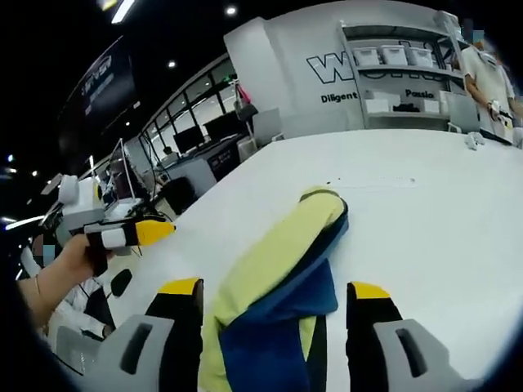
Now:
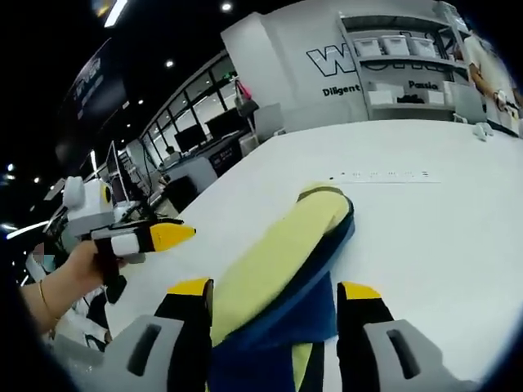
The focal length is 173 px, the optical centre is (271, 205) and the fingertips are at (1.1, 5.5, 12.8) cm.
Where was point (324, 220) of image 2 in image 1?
[322, 217]
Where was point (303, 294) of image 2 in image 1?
[304, 277]
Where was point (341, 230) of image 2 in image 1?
[336, 226]
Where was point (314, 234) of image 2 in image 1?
[313, 231]
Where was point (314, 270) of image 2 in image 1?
[315, 256]
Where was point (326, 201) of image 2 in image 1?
[324, 202]
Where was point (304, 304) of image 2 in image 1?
[305, 284]
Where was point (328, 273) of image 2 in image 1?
[326, 259]
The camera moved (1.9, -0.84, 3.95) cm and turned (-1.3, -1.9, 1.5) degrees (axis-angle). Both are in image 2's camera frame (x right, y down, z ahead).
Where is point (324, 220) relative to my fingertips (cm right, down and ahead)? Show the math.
In image 1: (322, 217)
Lens distortion: small
Corrected for the turn = (322, 217) rotated by (1.3, 1.9, -1.5) degrees = (328, 212)
Shift in y = 212 - 220 = -8 px, too small to triangulate
Depth by eye ~ 19.6 cm
Right of the camera ~ 6.2 cm
Down from the camera ~ 1.8 cm
Offset = (right, down, depth) - fingertips = (6.2, 1.8, 19.6) - (1.1, 5.5, 12.8) = (5.1, -3.7, 6.8) cm
Would the fingertips close on that exact spot? no
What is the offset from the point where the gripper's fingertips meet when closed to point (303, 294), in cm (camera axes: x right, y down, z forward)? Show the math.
In image 1: (304, 277)
Lens distortion: too large to triangulate
Depth by eye ~ 14.0 cm
Right of the camera ~ 2.9 cm
Down from the camera ~ 8.1 cm
Offset = (right, down, depth) - fingertips = (2.9, 8.1, 14.0) - (1.1, 5.5, 12.8) = (1.8, 2.6, 1.2) cm
Would the fingertips close on that exact spot? no
